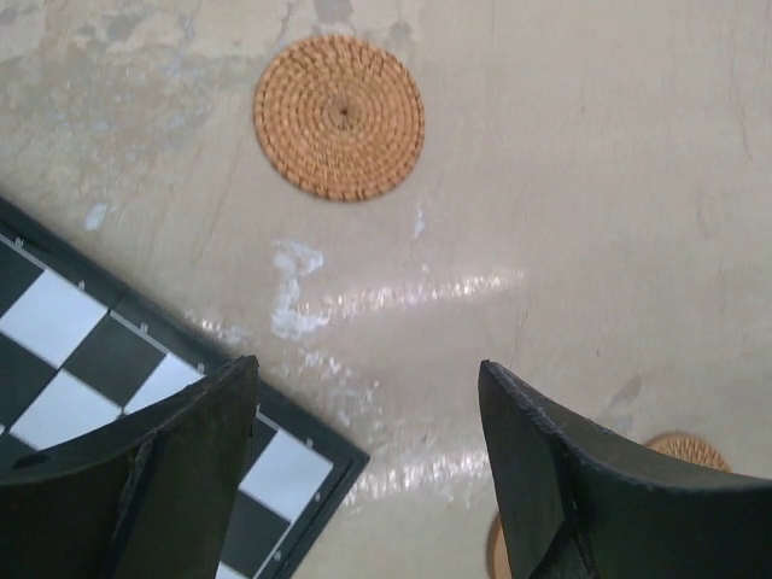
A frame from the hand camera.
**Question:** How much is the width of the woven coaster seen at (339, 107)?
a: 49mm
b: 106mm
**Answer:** b

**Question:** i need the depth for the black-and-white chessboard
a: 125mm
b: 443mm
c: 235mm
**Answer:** c

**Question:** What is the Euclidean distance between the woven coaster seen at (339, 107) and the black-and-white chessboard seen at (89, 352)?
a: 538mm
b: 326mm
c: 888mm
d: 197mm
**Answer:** d

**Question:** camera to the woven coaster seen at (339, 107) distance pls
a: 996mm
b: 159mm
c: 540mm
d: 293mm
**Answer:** d

